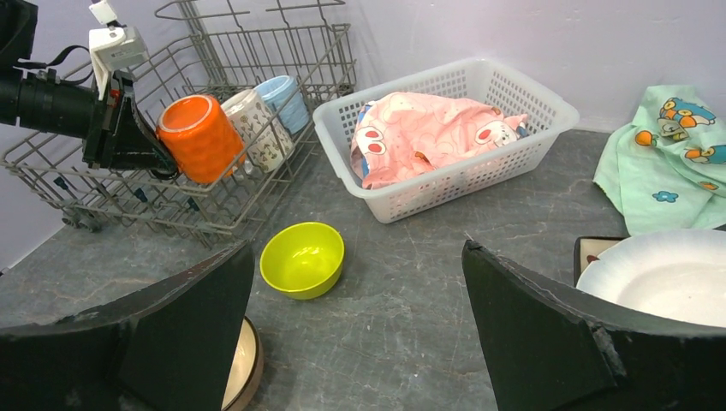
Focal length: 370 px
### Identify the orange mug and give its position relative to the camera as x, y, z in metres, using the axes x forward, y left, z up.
(0.441, 0.192, 0.083)

